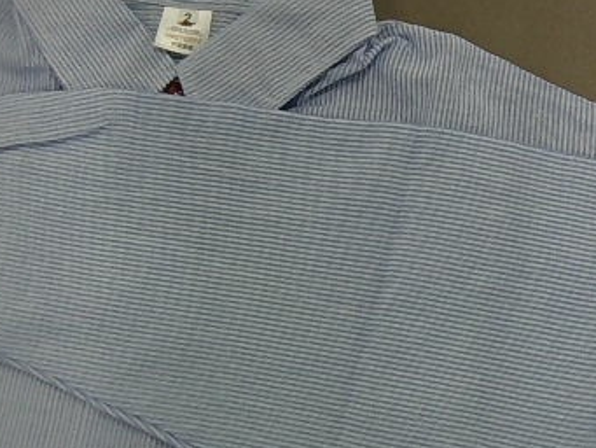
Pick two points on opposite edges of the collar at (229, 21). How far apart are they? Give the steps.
Actual size ≈ 18.6 cm
Edge pixels: (15, 3), (373, 34)
Size in the image = sqrt((373 - 15)^2 + (34 - 3)^2) = 359 px
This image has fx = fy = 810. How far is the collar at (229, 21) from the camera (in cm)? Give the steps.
Depth = focal length * actual size / size in the image = 810 * 18.6 / 359 = 42.0 cm
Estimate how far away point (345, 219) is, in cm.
38.2
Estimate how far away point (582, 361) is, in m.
0.356
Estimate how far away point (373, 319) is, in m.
0.372
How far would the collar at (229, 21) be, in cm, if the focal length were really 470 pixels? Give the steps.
Depth = focal length * actual size / size in the image = 470 * 18.6 / 359 = 24.4 cm
